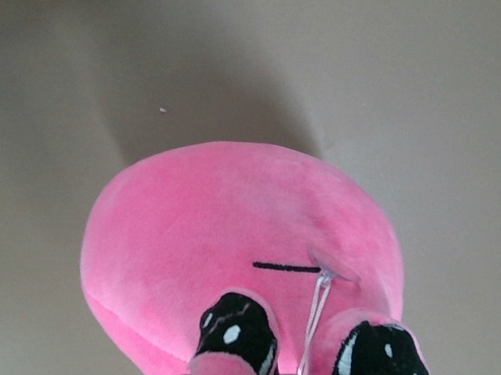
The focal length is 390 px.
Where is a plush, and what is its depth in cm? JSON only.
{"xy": [239, 261], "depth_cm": 18.4}
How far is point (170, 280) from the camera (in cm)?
18.1
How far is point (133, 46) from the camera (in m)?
0.396
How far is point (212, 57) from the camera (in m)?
0.398
